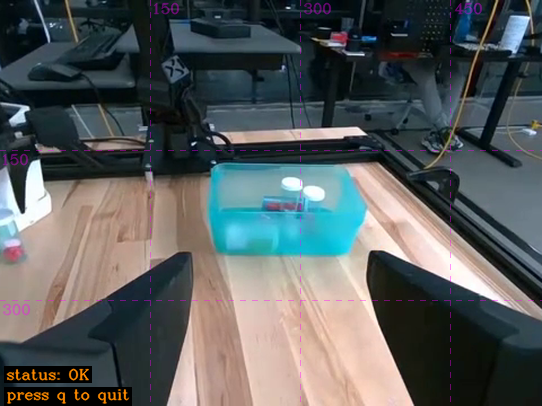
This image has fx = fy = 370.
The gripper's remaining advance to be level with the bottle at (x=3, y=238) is 10.0 inches.
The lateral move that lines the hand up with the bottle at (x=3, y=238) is 10.9 inches left.
